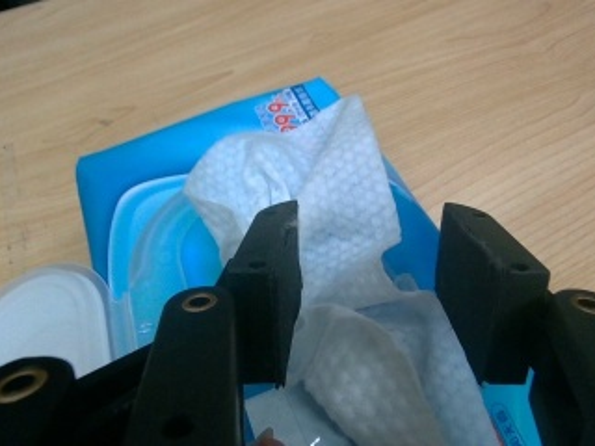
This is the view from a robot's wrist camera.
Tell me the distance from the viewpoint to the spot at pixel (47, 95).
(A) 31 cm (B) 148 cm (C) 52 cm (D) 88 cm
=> A
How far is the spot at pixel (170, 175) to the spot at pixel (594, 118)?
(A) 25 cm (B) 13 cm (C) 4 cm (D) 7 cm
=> A
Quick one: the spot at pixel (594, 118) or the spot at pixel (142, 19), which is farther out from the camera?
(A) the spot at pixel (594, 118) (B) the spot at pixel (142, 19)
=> B
